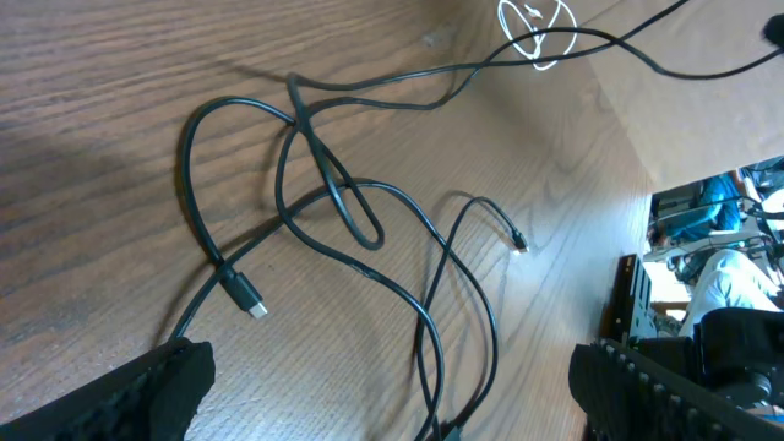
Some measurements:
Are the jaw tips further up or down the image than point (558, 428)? Up.
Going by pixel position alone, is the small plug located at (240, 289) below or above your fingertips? Above.
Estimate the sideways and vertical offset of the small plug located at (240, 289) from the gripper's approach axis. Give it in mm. 84 mm left and 58 mm down.
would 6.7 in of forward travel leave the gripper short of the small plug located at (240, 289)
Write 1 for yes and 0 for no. 0
